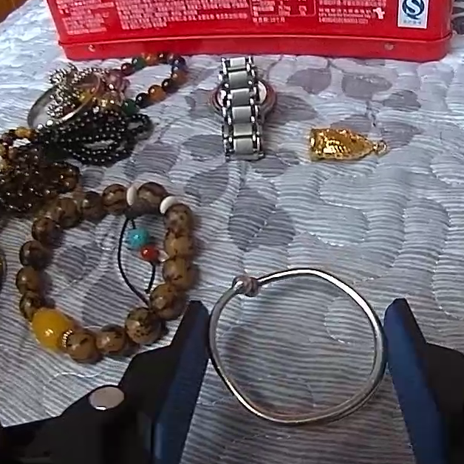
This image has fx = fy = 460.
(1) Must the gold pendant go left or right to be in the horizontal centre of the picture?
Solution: left
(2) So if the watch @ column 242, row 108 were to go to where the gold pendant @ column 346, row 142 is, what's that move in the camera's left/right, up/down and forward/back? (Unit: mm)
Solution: right: 43; down: 15; back: 4
